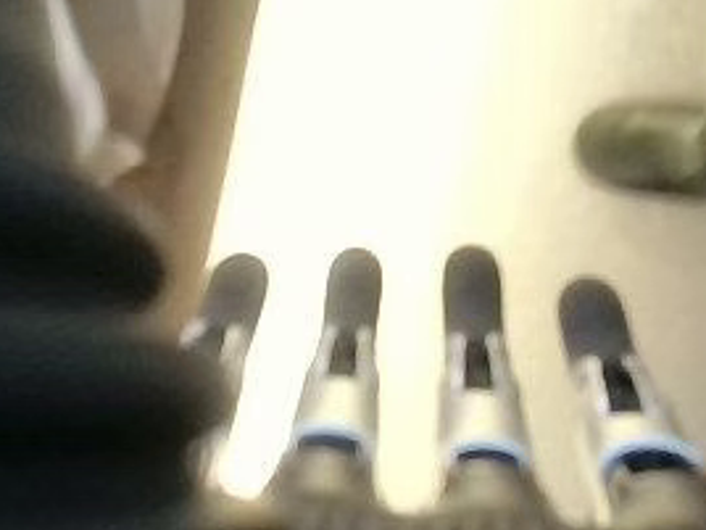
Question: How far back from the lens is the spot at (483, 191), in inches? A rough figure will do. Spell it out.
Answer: Twenty-four inches

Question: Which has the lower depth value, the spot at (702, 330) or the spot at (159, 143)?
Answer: The spot at (159, 143)

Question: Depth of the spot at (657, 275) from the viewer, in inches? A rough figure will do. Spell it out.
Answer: Twenty-three inches

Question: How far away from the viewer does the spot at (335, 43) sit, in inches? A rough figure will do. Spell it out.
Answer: Twenty-four inches

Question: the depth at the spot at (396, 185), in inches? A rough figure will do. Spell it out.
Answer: Twenty-five inches

